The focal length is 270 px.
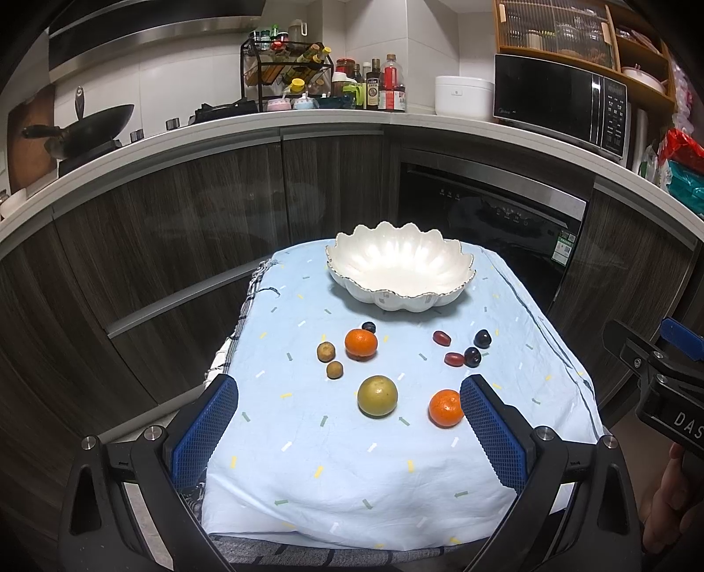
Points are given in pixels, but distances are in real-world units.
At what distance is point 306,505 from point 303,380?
6.59 inches

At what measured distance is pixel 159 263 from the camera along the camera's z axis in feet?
1.720

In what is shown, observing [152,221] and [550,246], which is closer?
[152,221]

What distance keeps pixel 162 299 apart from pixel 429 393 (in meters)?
0.639

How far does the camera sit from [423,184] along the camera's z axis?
2.522 feet

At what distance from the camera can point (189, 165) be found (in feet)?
1.526

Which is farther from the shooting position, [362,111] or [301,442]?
[362,111]

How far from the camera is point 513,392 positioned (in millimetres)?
310

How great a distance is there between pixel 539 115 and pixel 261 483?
1024 millimetres

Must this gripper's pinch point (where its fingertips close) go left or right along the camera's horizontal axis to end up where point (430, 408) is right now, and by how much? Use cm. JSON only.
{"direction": "right", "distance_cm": 9.6}

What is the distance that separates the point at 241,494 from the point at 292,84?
1145mm

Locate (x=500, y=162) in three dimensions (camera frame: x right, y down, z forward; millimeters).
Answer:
(385, -349, 544)

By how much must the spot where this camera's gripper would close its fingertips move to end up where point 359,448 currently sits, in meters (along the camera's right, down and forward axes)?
(0.012, 0.130, 0.138)

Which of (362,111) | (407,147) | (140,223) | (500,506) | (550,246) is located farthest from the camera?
(407,147)

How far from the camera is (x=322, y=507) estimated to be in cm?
21.5

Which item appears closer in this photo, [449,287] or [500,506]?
[500,506]

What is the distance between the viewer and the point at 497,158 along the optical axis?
0.544 meters

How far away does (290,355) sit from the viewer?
38.1cm

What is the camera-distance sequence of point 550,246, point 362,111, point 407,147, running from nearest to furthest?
point 550,246 < point 362,111 < point 407,147

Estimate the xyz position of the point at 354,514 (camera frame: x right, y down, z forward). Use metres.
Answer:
(0.006, 0.215, 0.209)

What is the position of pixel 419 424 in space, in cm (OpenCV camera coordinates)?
(8.4, 14.9, 29.0)

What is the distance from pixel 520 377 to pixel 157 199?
2.498 ft

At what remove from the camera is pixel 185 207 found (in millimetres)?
508

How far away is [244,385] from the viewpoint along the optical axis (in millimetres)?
333

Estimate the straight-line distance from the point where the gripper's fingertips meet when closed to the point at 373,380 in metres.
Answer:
0.182

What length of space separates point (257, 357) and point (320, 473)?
0.194m

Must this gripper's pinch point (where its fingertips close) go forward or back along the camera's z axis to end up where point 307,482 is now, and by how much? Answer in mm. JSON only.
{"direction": "forward", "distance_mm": 105}
